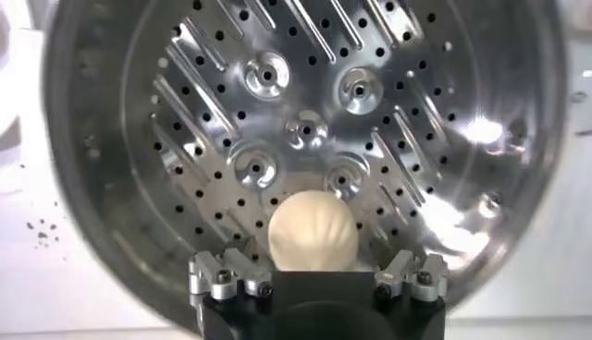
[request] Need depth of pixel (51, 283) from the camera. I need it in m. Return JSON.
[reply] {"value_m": 0.424}
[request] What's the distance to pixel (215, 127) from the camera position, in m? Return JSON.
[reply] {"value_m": 0.239}
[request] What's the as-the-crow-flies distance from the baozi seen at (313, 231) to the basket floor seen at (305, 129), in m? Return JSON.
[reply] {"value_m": 0.081}
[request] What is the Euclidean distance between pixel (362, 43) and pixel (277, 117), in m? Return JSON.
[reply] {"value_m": 0.085}
